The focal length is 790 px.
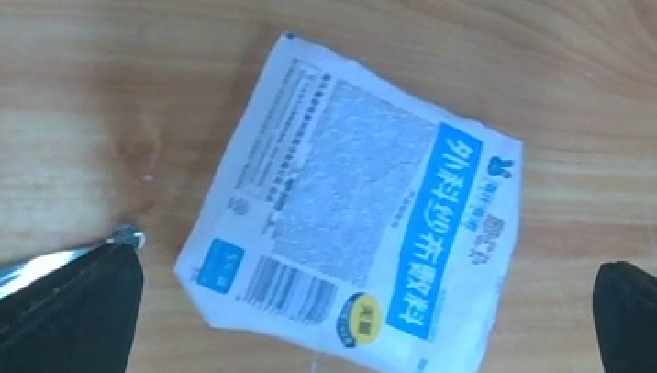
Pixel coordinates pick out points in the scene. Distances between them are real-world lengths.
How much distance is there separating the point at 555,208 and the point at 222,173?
12.8cm

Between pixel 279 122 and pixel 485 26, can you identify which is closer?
pixel 279 122

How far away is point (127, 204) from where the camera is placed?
0.27 metres

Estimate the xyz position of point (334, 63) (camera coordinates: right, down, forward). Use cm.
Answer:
(0.2, -3.9, 25.4)

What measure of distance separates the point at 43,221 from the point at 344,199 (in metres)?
0.10

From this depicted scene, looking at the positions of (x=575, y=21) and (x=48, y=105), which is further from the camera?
(x=575, y=21)

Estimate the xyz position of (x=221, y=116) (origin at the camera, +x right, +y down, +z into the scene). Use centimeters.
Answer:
(-3.6, -2.4, 26.9)

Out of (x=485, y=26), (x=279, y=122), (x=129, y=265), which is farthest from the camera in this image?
(x=485, y=26)

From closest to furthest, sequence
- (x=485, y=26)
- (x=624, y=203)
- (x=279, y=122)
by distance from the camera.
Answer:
(x=279, y=122) < (x=485, y=26) < (x=624, y=203)

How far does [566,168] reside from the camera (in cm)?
29.7

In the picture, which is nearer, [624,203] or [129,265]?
[129,265]

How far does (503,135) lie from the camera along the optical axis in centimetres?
26.9

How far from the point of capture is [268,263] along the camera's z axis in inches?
10.12

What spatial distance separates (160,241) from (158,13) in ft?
0.25

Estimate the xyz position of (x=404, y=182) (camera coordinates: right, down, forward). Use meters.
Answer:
(0.026, -0.001, 0.264)

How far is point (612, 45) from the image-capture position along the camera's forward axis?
295 mm

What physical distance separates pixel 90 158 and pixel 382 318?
0.360ft

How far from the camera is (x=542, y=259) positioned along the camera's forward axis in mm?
301

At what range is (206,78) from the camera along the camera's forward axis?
0.875ft

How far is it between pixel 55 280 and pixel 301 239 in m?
0.14

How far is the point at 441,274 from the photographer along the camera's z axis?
0.27m

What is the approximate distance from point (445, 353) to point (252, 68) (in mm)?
118

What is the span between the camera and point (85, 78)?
259mm
